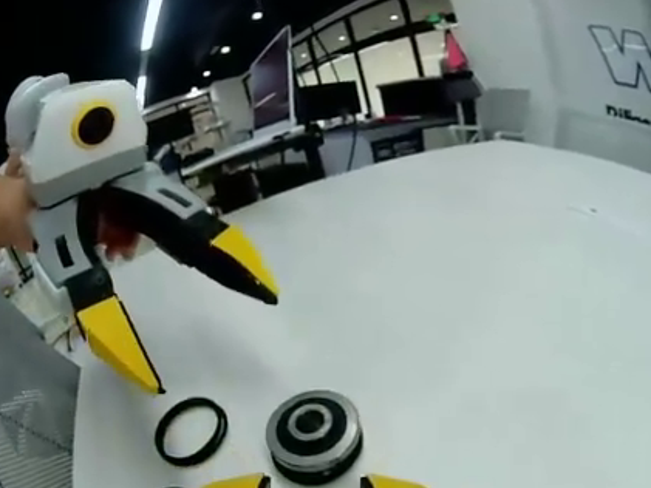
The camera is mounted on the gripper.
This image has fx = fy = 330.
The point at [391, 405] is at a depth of 14.6 cm.
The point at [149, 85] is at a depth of 354.5 cm.
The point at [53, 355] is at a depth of 21.9 cm.
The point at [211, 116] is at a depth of 414.6 cm.
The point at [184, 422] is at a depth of 15.6 cm.
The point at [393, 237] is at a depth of 33.0 cm.
